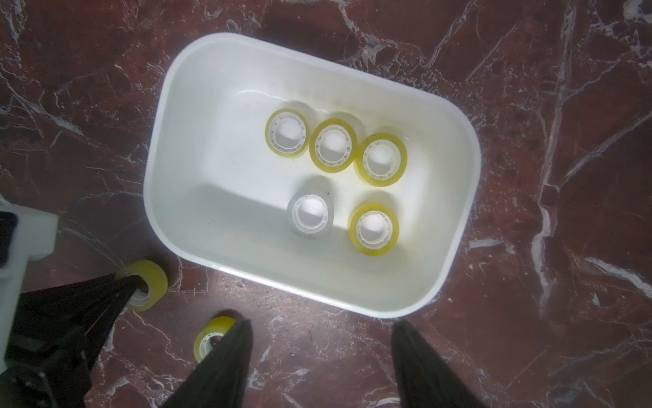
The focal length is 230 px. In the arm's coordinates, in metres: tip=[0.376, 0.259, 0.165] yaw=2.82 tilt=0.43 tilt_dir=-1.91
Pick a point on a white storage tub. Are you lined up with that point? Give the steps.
White storage tub: pixel (220, 187)
Going straight down, the gripper lands at: (321, 248)
Error right in the image ~ -0.105 m
Error up in the image ~ 0.058 m
Image right, in the arm's axes = (cos(yaw), sin(yaw)) = (cos(2.82), sin(2.82)) = (-0.949, 0.316)
Image up, in the arm's axes = (-sin(yaw), cos(yaw)) = (-0.316, -0.949)
Move = error right * image right + error up * image up = -0.105 * (-0.949, 0.316) + 0.058 * (-0.316, -0.949) = (0.081, -0.088) m
Target = tip + move = (0.376, 0.259) + (0.081, -0.088) = (0.457, 0.171) m
Length of the move = sqrt(0.081**2 + (-0.088)**2) = 0.120 m
Lined up (within 0.02 m)? 0.120 >= 0.02, so no
